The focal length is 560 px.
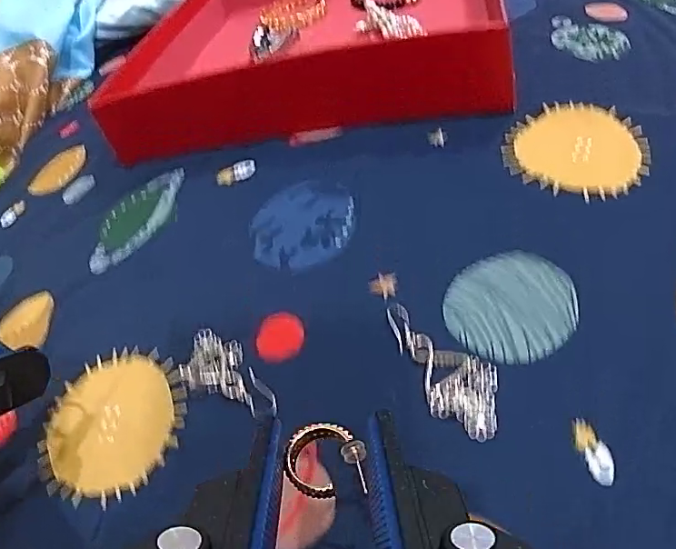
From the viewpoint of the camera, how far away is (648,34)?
303mm

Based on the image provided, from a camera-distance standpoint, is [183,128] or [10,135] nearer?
[183,128]

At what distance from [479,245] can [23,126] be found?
16.94 inches

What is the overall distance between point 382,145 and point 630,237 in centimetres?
13.0

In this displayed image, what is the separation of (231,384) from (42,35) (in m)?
0.443

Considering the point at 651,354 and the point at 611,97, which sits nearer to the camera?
the point at 651,354

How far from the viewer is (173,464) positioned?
186mm

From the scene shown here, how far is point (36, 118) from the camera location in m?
0.451

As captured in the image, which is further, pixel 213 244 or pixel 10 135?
pixel 10 135

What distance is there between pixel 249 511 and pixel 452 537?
0.110 feet

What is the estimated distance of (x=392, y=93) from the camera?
0.274 m

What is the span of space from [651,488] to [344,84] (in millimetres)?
226

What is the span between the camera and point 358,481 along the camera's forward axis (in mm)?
167

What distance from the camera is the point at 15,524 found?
181 millimetres

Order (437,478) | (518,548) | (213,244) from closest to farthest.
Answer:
(518,548)
(437,478)
(213,244)

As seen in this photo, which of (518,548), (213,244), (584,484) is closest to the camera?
(518,548)

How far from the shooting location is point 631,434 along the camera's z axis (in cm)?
15.2

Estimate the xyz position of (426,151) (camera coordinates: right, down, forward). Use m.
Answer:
(0.043, -0.060, 0.266)

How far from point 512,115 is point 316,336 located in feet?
0.504

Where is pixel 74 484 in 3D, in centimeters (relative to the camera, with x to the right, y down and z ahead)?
(-10.2, 8.0, 18.9)

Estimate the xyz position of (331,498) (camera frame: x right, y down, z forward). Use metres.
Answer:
(-0.002, 0.069, 0.165)

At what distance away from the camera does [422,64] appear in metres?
0.258

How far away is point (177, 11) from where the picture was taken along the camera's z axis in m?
0.398
